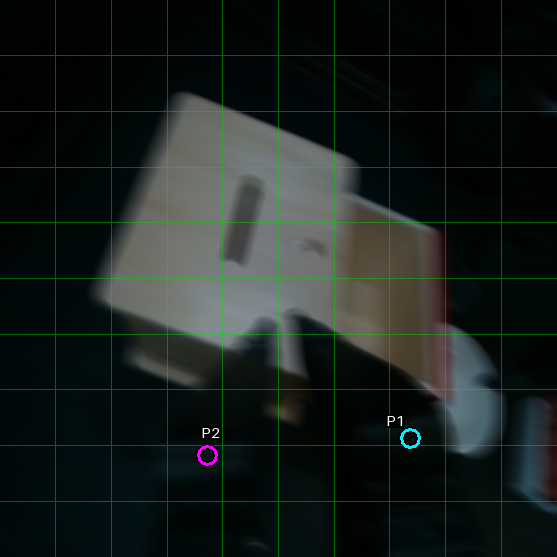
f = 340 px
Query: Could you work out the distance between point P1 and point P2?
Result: About 1.7 inches.
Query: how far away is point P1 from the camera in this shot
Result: About 2.8 inches.
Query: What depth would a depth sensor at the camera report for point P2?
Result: About 2.8 inches.
